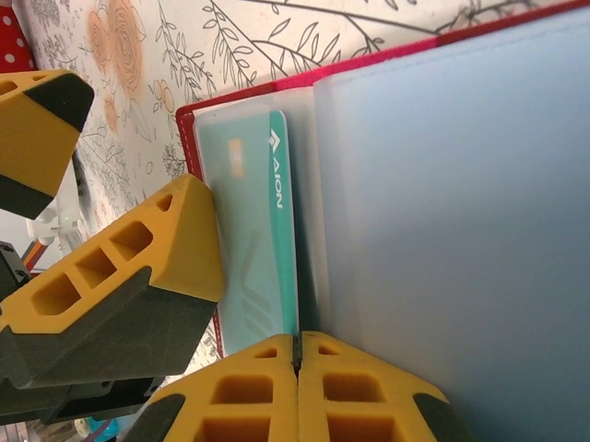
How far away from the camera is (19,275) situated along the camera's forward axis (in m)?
0.165

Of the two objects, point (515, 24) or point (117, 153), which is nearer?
point (515, 24)

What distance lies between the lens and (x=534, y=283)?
5.3 centimetres

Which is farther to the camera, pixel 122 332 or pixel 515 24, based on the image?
pixel 122 332

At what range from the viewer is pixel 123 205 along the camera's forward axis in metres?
0.243

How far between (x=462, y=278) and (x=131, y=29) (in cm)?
16.5

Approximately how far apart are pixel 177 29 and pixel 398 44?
0.301 feet

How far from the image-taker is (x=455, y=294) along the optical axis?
63 mm

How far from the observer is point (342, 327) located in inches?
3.41

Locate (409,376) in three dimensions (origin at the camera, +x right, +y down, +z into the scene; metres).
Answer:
(0.022, 0.030, 0.069)

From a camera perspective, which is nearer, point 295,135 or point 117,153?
point 295,135

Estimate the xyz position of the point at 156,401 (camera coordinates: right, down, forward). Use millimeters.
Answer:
(-24, 31, 62)

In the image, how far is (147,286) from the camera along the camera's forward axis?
94mm

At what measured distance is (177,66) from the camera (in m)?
0.132

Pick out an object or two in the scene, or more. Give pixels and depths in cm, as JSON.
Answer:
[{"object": "card holder", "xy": [442, 230], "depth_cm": 6.2}]

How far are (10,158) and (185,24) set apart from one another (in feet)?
0.353

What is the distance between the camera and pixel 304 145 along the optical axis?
0.270 feet

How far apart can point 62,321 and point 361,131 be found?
0.084 metres
